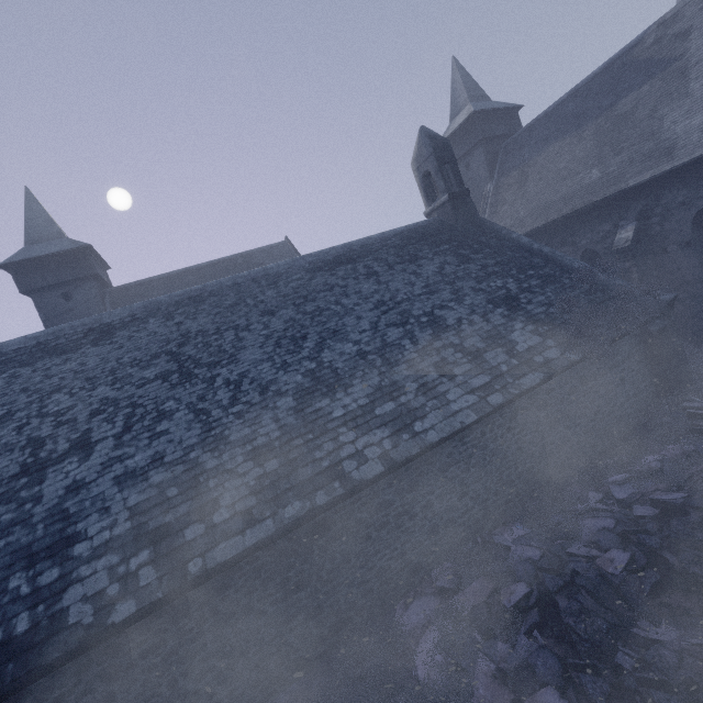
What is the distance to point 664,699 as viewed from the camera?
159 inches

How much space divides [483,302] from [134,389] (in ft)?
35.0

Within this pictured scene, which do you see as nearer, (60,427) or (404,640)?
(404,640)

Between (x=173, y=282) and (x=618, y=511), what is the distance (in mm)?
24767

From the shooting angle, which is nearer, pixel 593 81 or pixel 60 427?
pixel 60 427

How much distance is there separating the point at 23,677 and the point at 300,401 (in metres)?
6.18

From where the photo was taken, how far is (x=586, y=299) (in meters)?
11.8

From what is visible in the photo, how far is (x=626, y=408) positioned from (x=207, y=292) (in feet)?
46.2

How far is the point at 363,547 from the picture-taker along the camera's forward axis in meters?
7.39

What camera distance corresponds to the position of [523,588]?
623 centimetres

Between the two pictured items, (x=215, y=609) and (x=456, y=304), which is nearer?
(x=215, y=609)

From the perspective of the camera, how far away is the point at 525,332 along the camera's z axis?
34.8ft

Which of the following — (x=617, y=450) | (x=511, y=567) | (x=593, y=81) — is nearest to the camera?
(x=511, y=567)

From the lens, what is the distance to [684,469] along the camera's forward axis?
318 inches

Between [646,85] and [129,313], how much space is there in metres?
22.2

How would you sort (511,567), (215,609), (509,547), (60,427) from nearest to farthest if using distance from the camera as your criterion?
(215,609)
(511,567)
(509,547)
(60,427)

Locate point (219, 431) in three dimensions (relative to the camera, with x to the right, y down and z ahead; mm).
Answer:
(-3077, 1851, 8172)

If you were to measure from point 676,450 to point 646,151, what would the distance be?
39.9 ft

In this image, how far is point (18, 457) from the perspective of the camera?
7840 mm

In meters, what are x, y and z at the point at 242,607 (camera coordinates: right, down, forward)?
(-2.02, 4.73, 6.48)

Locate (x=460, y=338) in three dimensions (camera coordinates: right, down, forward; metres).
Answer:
(3.23, -0.37, 10.39)

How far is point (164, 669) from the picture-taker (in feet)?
19.6

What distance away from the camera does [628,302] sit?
36.6 feet
